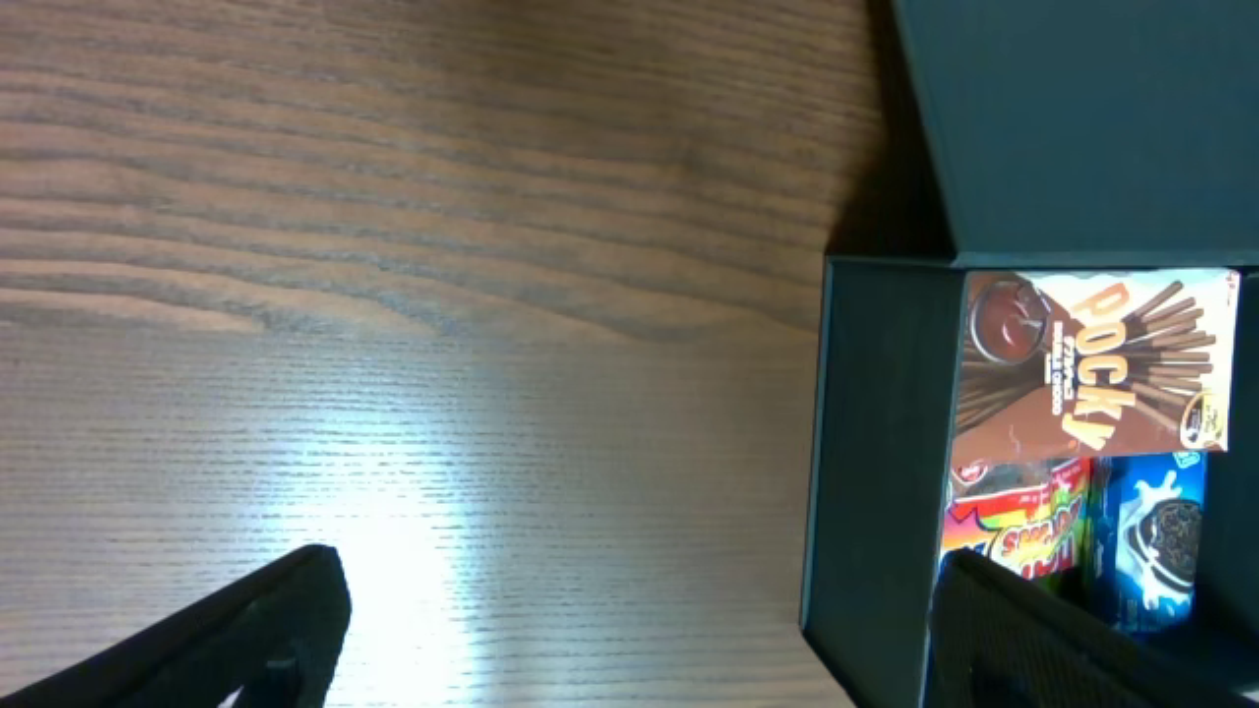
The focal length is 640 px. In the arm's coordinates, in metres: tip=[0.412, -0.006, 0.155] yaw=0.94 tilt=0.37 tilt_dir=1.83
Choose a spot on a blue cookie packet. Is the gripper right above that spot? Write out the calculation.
Blue cookie packet: at (1147, 492)
Spot straight below the gripper: (533, 371)
Error right in the image ≈ 0.265 m
Error up in the image ≈ -0.056 m
Image right, in the arm's axes = (cos(yaw), sin(yaw)) = (cos(0.94), sin(0.94)) = (0.590, 0.808)
Image up, in the arm's axes = (-sin(yaw), cos(yaw)) = (-0.808, 0.590)
Move = error right × image right + error up × image up = 0.265 × (0.590, 0.808) + (-0.056) × (-0.808, 0.590) = (0.202, 0.181) m
Goal = tip + move = (0.412, -0.006) + (0.202, 0.181) = (0.614, 0.175) m
Distance to move = √(0.202² + 0.181²) = 0.271 m
Lined up (within 0.02 m)? 0.271 ≥ 0.02, so no
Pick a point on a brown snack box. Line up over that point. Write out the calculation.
Brown snack box: at (1094, 376)
Spot straight below the gripper: (533, 371)
Error right in the image ≈ 0.206 m
Error up in the image ≈ 0.002 m
Image right, in the arm's axes = (cos(yaw), sin(yaw)) = (cos(0.94), sin(0.94)) = (0.590, 0.808)
Image up, in the arm's axes = (-sin(yaw), cos(yaw)) = (-0.808, 0.590)
Move = error right × image right + error up × image up = 0.206 × (0.590, 0.808) + 0.002 × (-0.808, 0.590) = (0.120, 0.168) m
Goal = tip + move = (0.412, -0.006) + (0.120, 0.168) = (0.532, 0.162) m
Distance to move = √(0.120² + 0.168²) = 0.206 m
Lined up before the move (within 0.02 m)? 0.206 ≥ 0.02, so no
